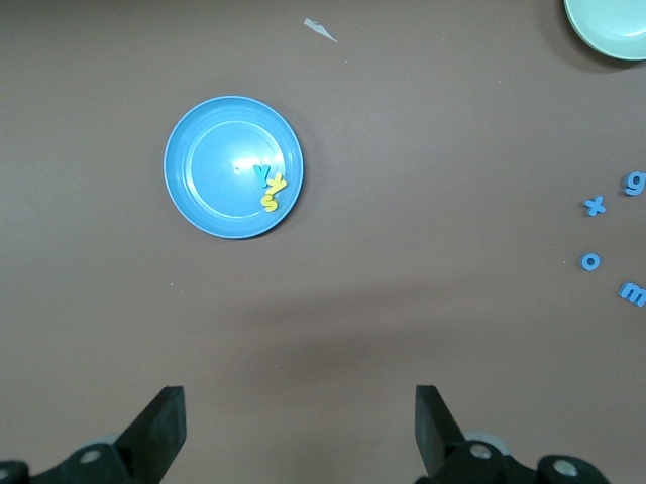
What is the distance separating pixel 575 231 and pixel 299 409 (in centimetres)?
49.3

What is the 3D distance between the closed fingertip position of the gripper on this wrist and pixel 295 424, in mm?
500

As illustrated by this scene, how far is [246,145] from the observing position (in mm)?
562

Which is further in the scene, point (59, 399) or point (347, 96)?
point (59, 399)

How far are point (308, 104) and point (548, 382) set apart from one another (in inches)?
21.64

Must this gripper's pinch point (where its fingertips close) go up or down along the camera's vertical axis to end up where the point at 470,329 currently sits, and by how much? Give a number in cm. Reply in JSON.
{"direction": "down", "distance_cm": 6.2}

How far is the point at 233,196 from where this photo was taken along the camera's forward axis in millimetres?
569

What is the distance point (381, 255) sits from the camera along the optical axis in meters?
0.578

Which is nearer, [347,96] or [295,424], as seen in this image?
[347,96]

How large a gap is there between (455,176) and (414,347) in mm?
260

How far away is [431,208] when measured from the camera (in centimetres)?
56.8

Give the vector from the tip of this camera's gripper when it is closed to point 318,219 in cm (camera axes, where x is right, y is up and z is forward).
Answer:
(-0.1, 10.2, 41.2)

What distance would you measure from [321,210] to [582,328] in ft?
1.404

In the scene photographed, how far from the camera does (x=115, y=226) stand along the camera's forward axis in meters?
0.589

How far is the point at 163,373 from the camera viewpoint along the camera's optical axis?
612mm

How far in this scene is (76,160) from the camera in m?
0.581

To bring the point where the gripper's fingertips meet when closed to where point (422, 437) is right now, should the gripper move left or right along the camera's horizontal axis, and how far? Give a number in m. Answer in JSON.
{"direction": "right", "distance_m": 0.045}

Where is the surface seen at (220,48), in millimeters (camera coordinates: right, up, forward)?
(-151, 283, 556)

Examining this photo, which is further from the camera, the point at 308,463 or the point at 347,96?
the point at 308,463

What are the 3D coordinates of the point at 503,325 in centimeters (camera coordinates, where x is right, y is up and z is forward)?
(26.5, -11.8, 58.3)

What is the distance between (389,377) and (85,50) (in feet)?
2.167

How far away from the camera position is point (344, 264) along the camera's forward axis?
58.2 cm

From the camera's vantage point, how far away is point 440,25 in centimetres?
54.0

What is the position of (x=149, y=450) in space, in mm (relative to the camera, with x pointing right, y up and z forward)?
(-55, -63, 120)

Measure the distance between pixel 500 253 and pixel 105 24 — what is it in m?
0.661
